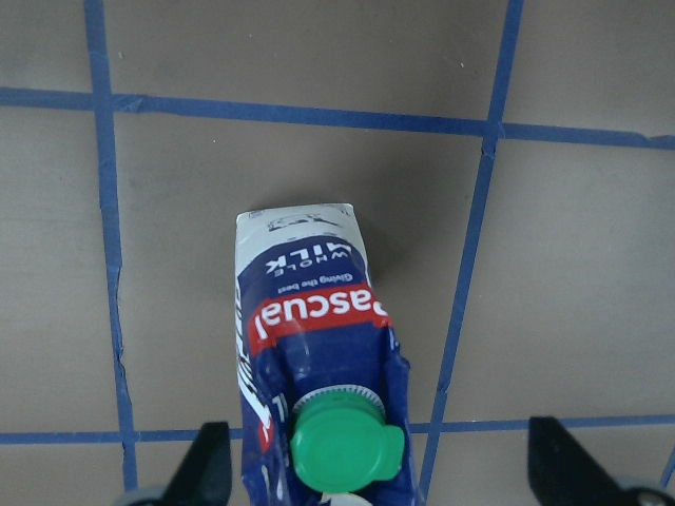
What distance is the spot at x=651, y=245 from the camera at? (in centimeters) 36 cm
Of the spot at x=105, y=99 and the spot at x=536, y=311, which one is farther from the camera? the spot at x=536, y=311
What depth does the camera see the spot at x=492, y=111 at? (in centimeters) 31 cm
